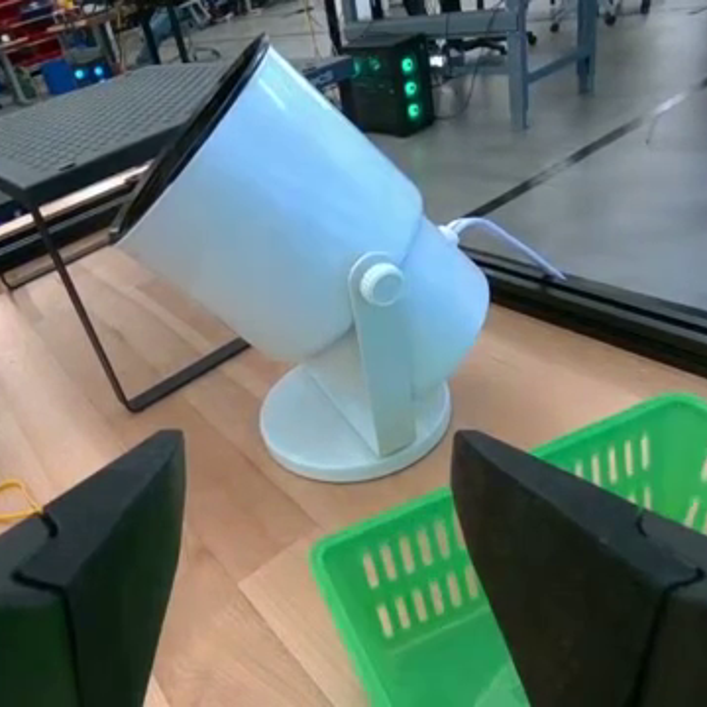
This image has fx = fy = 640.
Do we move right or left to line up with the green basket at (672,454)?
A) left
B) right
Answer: B
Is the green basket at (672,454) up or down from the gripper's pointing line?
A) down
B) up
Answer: A
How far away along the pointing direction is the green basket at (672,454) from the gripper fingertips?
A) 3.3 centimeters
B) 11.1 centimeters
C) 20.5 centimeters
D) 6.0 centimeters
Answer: B
